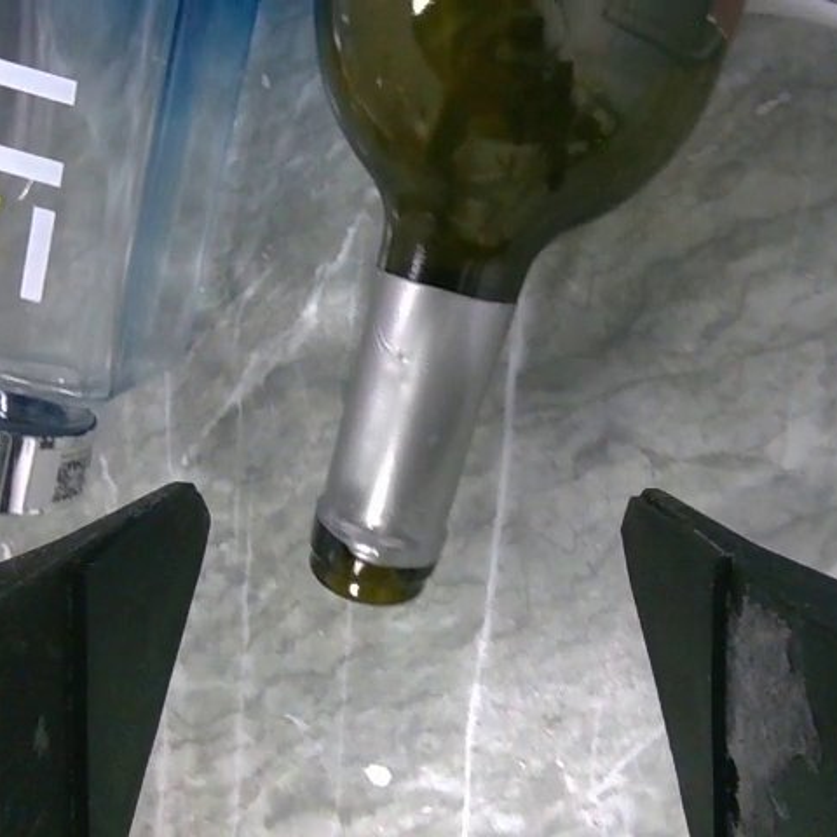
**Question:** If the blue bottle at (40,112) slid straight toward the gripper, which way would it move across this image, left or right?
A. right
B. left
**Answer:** A. right

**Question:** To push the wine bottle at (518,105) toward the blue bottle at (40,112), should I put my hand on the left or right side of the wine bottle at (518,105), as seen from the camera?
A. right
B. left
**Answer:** A. right

